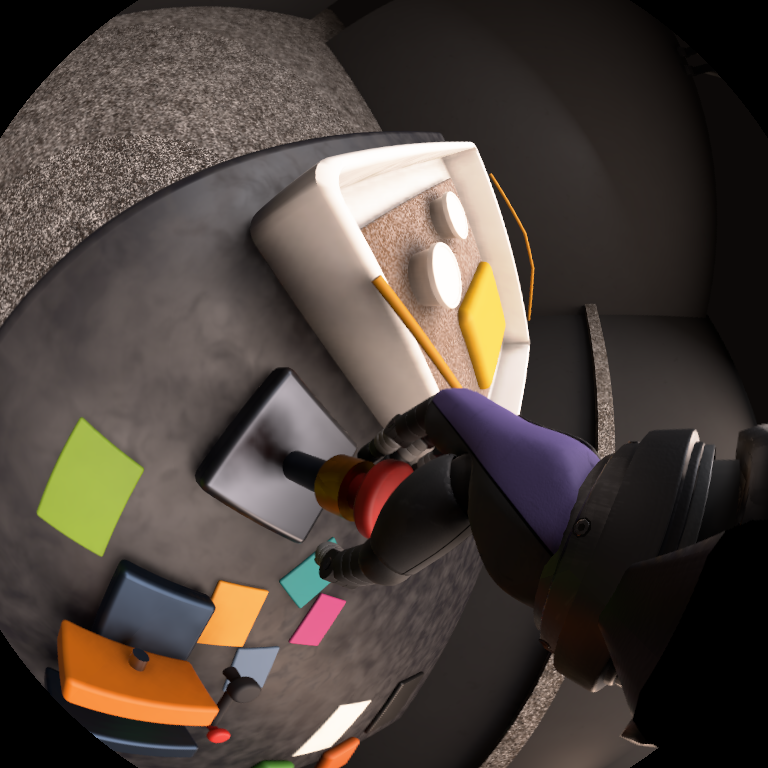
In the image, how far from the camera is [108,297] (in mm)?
110

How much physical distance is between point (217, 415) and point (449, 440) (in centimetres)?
17.6

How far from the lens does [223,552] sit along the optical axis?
6.99 inches

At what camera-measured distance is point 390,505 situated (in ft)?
0.280

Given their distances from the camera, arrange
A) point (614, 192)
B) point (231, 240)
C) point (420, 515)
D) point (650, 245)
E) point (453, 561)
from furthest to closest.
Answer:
point (650, 245) → point (614, 192) → point (453, 561) → point (231, 240) → point (420, 515)

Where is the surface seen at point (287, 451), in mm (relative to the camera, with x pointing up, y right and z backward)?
(-54, -77, -207)

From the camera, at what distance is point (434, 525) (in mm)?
74

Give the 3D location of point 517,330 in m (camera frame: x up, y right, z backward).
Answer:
(0.165, 0.411, -0.767)

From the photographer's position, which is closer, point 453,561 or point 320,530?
point 320,530

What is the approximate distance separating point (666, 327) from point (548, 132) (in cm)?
171.1

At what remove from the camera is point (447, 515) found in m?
0.073

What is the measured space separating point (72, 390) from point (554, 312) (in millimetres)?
2658

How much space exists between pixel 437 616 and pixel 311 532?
64.5 centimetres

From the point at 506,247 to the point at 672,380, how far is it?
5.564 feet

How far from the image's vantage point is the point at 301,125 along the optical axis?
95.1 cm

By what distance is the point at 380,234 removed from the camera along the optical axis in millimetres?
295

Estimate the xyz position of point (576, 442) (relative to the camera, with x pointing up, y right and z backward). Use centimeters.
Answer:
(-1.6, 5.2, -6.1)

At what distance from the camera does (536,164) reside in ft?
4.061

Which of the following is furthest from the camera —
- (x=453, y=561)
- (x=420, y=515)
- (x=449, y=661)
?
(x=449, y=661)

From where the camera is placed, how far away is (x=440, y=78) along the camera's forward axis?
989 mm

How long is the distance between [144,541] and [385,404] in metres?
0.266

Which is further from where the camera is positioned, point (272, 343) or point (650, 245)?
point (650, 245)

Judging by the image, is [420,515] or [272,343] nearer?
[420,515]
